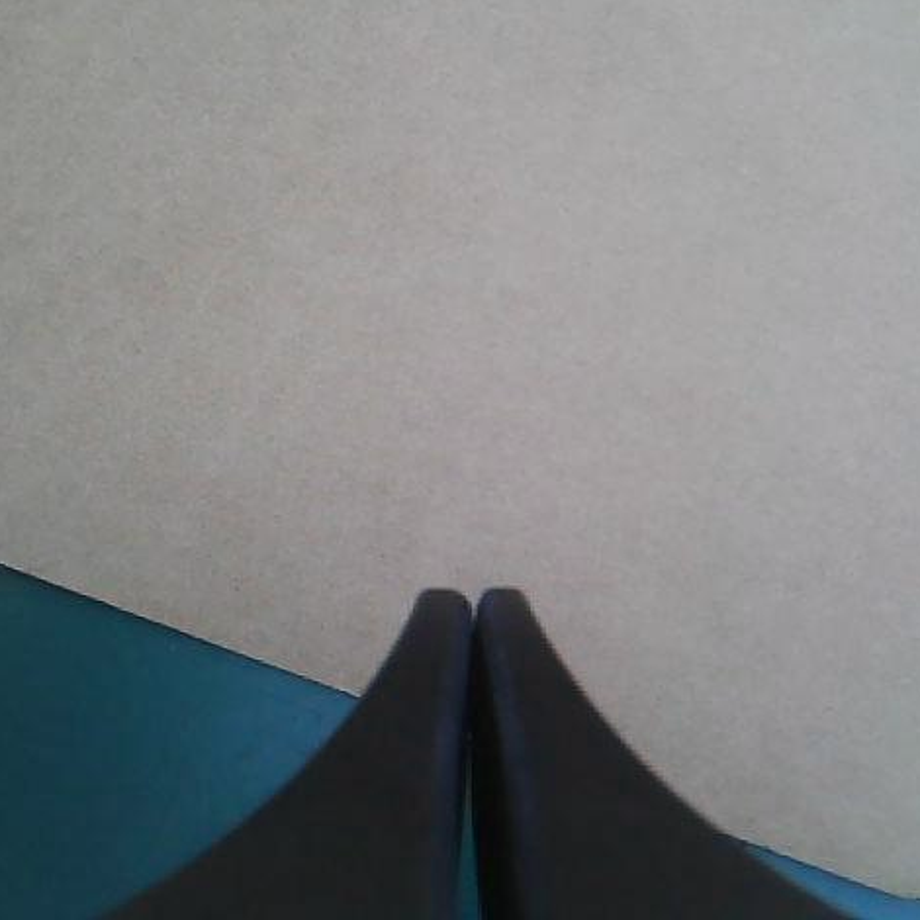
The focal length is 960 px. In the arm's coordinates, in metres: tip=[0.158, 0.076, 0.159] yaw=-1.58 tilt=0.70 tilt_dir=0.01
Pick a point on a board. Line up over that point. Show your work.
Board: at (462, 275)
Spot straight below the gripper: (469, 693)
Gap right in the picture ≈ -0.003 m
Gap up in the picture ≈ 0.094 m
Picture right, in the arm's axes = (cos(yaw), sin(yaw)) = (cos(-1.58), sin(-1.58)) = (-0.009, -1.000)
Picture up, in the arm's axes = (-sin(yaw), cos(yaw)) = (1.000, -0.009)
Move = gap right * picture right + gap up * picture up = -0.003 * (-0.009, -1.000) + 0.094 * (1.000, -0.009) = (0.094, 0.002) m
Target = tip + move = (0.158, 0.076) + (0.094, 0.002) = (0.252, 0.078) m
Length of the move = sqrt(0.094^2 + 0.002^2) = 0.094 m
Lined up already (within 0.02 m)? 0.094 >= 0.02, so no
